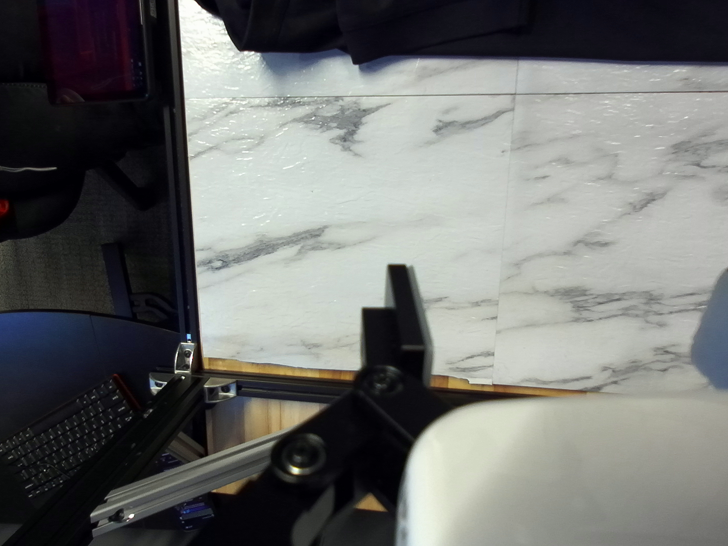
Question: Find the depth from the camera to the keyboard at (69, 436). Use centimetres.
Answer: Approx. 83.7 centimetres

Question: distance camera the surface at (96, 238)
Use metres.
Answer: Approx. 1.489 metres

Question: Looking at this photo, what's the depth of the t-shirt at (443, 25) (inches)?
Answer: Approx. 17.8 inches

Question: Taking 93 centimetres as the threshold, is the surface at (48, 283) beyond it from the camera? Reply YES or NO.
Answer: YES

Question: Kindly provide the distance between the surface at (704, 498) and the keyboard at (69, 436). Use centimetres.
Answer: Approx. 95.9 centimetres

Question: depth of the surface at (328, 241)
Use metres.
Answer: Approx. 0.523 metres

